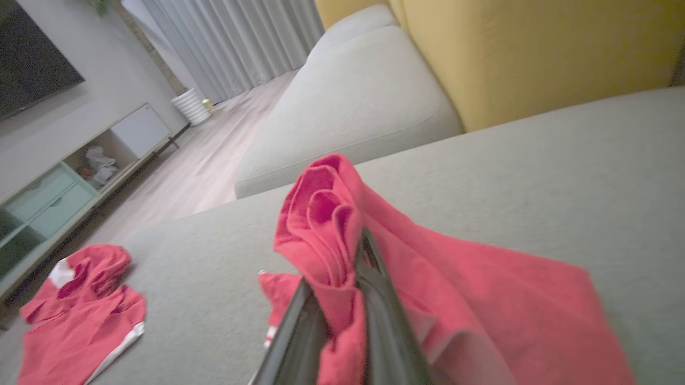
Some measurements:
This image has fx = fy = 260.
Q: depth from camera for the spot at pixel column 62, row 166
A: That's 68.4 inches.
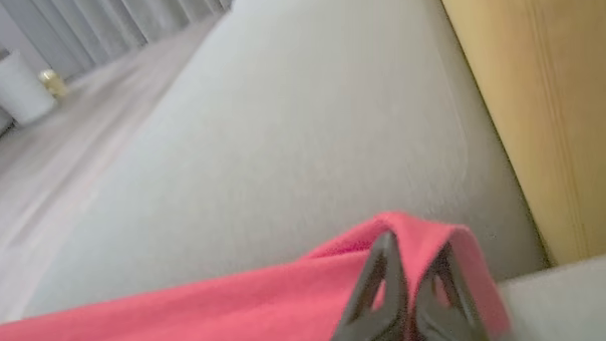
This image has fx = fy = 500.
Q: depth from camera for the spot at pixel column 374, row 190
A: That's 17.3 inches.
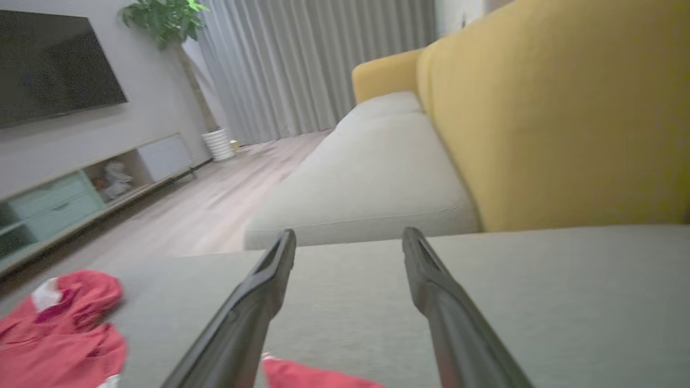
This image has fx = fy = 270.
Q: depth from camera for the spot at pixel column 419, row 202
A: That's 22.0 inches.
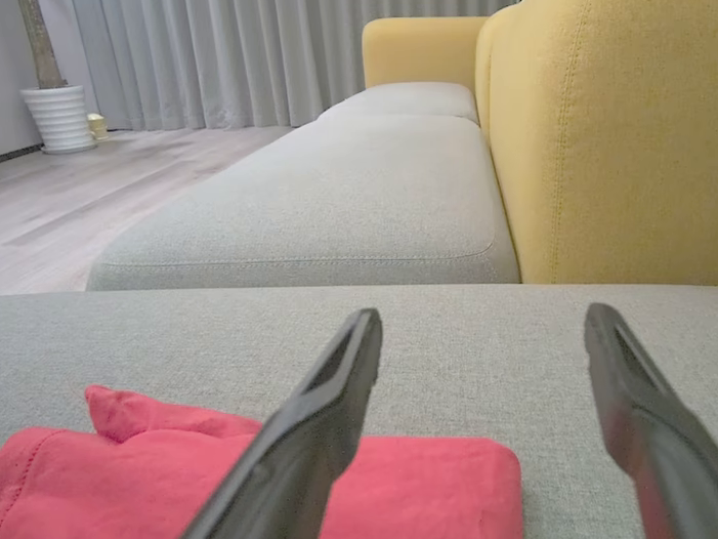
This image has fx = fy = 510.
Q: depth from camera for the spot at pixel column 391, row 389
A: That's 12.1 inches.
